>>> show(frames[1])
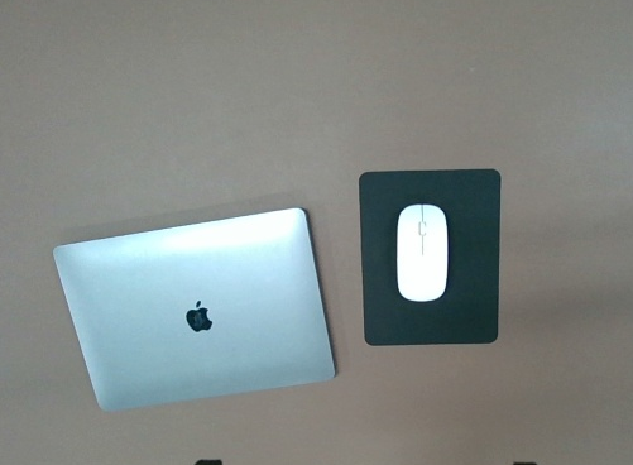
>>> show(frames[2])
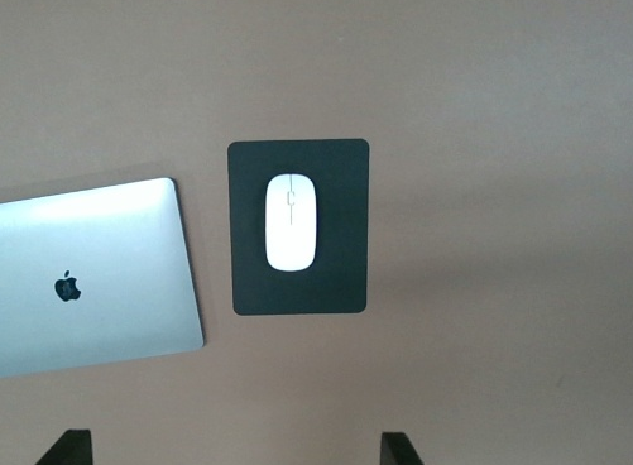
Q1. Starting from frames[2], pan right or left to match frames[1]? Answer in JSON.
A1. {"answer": "left"}

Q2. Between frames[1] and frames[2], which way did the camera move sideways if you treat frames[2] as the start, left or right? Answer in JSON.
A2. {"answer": "left"}

